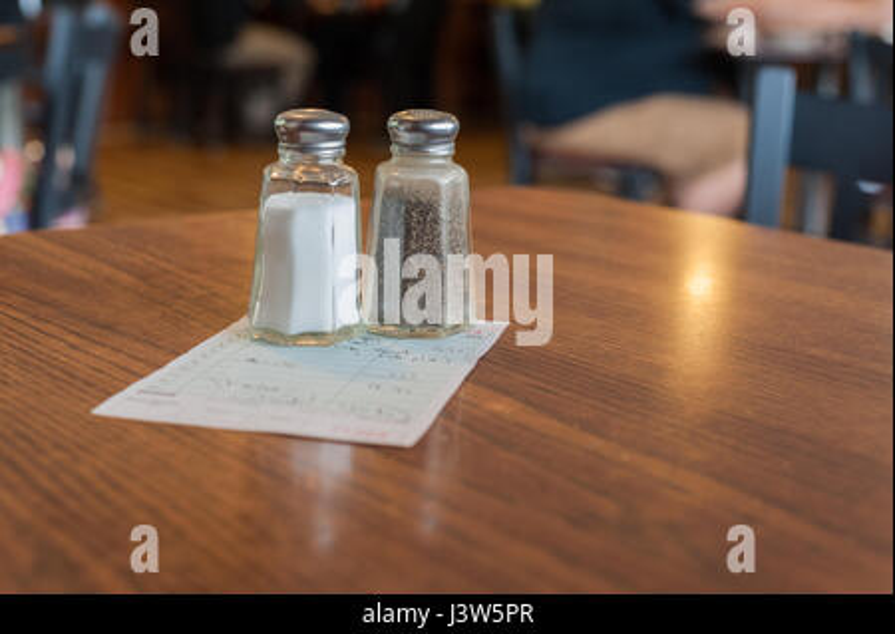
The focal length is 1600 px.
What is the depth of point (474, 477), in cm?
57.1
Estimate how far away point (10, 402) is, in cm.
62.1
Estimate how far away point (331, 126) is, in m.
0.68
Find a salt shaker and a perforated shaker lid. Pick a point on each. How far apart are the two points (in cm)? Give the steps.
Salt shaker: pixel (307, 235), depth ≈ 69.3 cm
Perforated shaker lid: pixel (311, 130), depth ≈ 67.6 cm
Offset across the image ≈ 4.4 cm
Depth offset = 69.3 − 67.6 = 1.7 cm
Distance = √(offset across the image² + depth offset²) = √(4.4² + 1.7²) = 4.7 cm
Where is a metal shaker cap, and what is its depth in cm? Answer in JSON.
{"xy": [424, 130], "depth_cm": 70.0}
